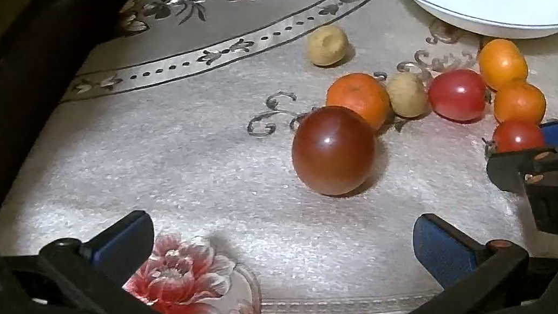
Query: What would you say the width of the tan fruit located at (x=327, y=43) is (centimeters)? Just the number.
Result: 3
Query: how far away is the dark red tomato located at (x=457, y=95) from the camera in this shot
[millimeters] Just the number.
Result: 205
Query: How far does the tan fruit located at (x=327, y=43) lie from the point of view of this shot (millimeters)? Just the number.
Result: 253
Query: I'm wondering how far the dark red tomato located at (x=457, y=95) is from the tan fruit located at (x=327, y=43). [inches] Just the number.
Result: 4
